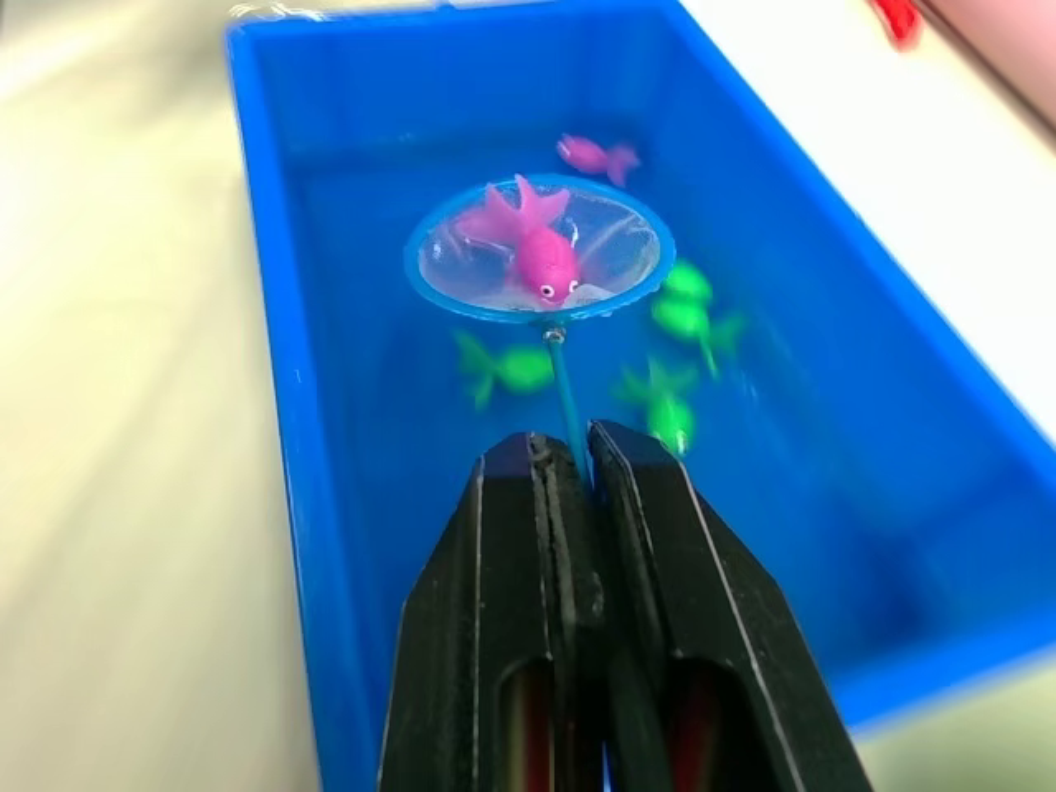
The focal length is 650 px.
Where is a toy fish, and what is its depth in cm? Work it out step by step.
Location: (683, 317)
Opposite edges: (676, 297), (734, 351)
Span in the image = sqrt((734 - 676)^2 + (351 - 297)^2) = 79 px
True span: about 3.2 cm
Depth = focal length * true span / span in the image = 650 * 3.2 / 79 = 26.3 cm
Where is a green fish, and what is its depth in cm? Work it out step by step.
Location: (669, 416)
Opposite edges: (615, 395), (692, 413)
Span in the image = sqrt((692 - 615)^2 + (413 - 395)^2) = 79 px
True span: about 3.0 cm
Depth = focal length * true span / span in the image = 650 * 3.0 / 79 = 24.7 cm
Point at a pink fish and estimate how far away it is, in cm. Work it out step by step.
Location: (581, 152)
Opposite edges: (560, 142), (629, 168)
Span in the image = sqrt((629 - 560)^2 + (168 - 142)^2) = 74 px
True span: about 3.7 cm
Depth = focal length * true span / span in the image = 650 * 3.7 / 74 = 32.5 cm
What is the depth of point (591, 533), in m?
0.07
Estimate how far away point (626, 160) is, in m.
0.32
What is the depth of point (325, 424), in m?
0.17
